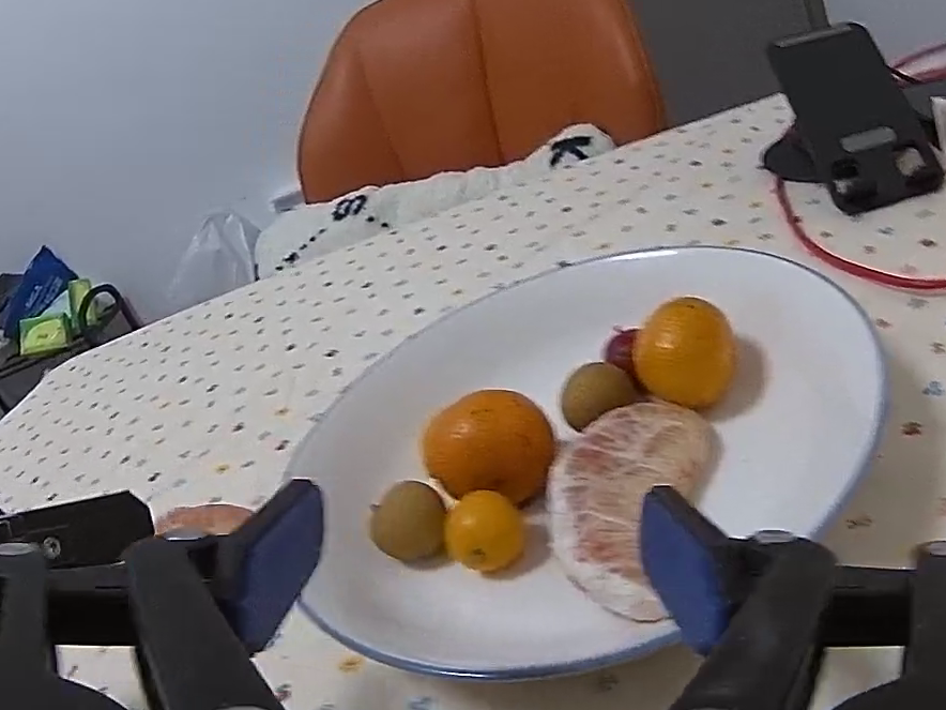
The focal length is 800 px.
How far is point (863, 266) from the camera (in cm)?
32.8
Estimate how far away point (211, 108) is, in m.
1.78
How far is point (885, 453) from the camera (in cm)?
23.1
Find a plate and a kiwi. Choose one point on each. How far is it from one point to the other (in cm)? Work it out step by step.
Plate: at (796, 423), depth ≈ 24.2 cm
Kiwi: at (410, 510), depth ≈ 25.8 cm
Difference in the image plane ≈ 12.8 cm
Depth difference = 25.8 - 24.2 = 1.6 cm
Straight-line distance = √(difference in the image plane² + depth difference²) = √(12.8² + 1.6²) = 12.9 cm
